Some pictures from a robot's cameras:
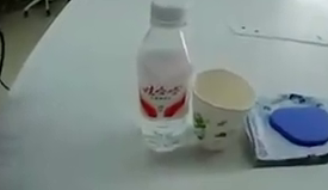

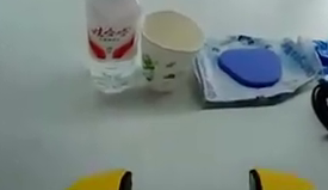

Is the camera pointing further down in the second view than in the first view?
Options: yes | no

yes

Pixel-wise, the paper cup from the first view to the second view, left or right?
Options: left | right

left

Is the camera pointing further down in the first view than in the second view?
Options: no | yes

no

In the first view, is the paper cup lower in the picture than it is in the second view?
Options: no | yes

yes

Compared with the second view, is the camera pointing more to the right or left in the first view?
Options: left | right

left

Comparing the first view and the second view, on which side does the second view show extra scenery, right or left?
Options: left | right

right

